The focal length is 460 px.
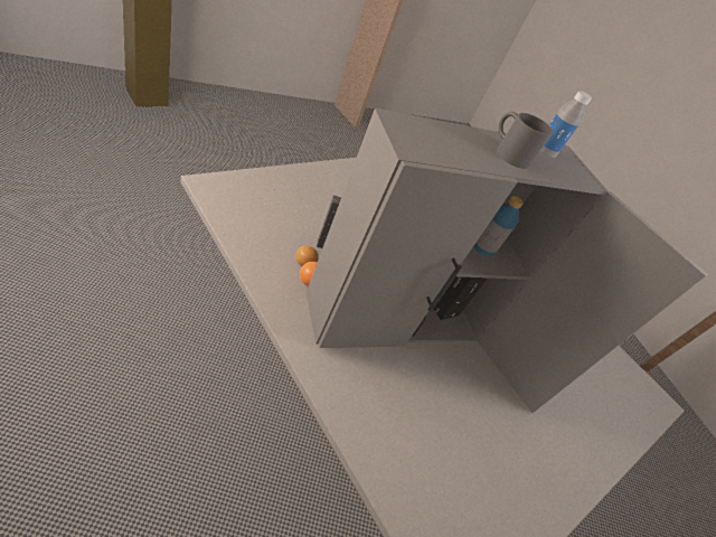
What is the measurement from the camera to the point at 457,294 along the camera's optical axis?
1301 millimetres

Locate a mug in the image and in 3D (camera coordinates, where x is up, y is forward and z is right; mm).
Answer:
(523, 139), at (250, 888, 319)

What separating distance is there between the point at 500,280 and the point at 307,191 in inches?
28.77

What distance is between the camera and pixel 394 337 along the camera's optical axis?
1.224 meters

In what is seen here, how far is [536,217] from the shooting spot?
1166mm

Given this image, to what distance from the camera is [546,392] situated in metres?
1.206

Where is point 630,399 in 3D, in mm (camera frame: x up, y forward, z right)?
(-406, 1418, 842)

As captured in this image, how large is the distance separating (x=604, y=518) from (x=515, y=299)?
1589 mm

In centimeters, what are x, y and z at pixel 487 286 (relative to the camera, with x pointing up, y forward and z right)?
(-5.4, 133.4, 37.6)

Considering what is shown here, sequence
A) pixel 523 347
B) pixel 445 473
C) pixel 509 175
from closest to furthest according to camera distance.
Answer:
pixel 509 175, pixel 445 473, pixel 523 347

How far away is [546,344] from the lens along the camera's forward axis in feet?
3.869

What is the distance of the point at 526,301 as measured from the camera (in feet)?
3.956

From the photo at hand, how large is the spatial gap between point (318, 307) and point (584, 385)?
0.860m

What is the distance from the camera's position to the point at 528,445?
3.885 ft

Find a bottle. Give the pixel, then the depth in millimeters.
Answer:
(499,227), 1116 millimeters

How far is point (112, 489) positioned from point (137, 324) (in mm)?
700

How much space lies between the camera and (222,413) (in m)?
1.907

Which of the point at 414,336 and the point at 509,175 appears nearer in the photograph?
the point at 509,175

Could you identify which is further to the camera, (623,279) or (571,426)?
(571,426)
